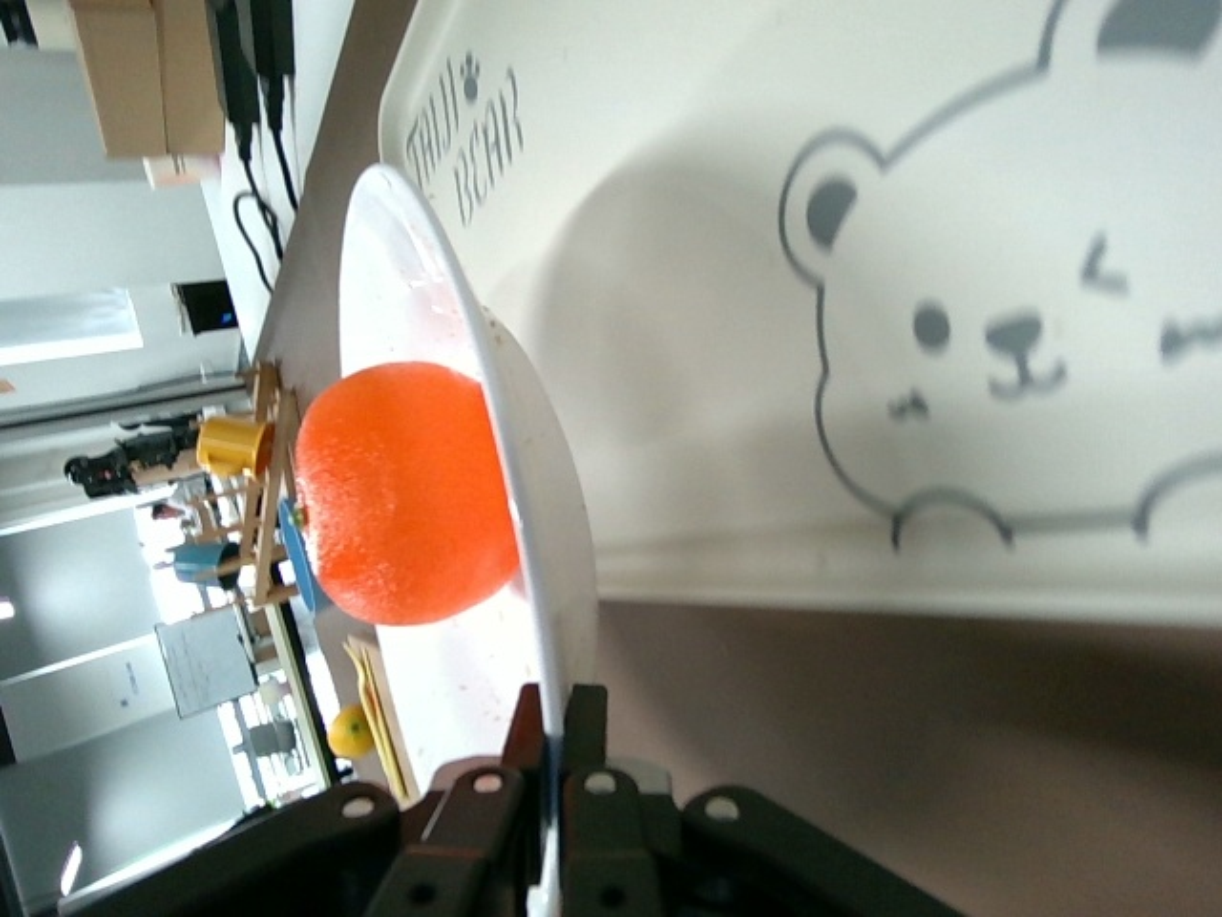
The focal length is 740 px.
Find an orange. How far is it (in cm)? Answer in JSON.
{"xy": [401, 486], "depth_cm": 17.5}
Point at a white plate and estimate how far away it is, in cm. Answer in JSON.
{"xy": [455, 669], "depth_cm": 26.8}
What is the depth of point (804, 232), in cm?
18.7
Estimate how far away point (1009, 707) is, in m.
0.170
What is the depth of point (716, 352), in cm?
22.4
